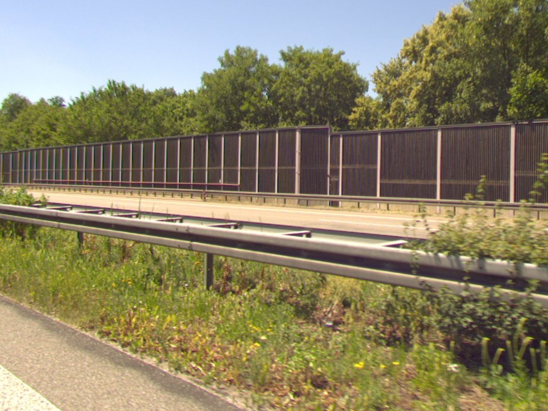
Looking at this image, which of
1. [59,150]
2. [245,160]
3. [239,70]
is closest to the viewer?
[245,160]

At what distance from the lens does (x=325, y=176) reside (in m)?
32.6

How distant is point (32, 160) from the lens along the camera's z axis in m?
69.2

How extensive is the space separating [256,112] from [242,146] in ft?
9.88

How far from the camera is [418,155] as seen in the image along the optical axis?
27952 mm

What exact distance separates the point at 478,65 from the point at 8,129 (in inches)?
2962

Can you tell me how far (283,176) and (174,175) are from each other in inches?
519

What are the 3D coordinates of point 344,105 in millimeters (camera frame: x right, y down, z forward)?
(5342, -7316, 40494)

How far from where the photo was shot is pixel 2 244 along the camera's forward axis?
11.6m

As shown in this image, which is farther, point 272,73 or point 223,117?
point 272,73

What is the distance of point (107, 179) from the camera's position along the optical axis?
178 ft

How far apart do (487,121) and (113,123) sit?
47534 mm

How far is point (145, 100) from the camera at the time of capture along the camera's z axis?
68.8 m

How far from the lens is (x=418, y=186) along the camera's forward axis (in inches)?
1101

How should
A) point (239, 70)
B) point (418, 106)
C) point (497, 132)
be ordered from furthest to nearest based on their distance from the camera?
1. point (239, 70)
2. point (418, 106)
3. point (497, 132)

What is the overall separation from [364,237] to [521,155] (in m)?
13.8

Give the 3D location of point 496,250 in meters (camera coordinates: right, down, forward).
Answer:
(4.56, 0.91, 10.74)

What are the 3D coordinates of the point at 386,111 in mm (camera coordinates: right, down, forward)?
(7309, -5919, 34451)

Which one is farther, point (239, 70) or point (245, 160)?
point (239, 70)

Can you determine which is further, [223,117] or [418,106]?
[223,117]

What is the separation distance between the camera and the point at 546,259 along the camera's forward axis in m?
9.53

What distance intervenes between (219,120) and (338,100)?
30.2ft

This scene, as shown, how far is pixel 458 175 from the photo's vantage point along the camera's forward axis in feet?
85.6
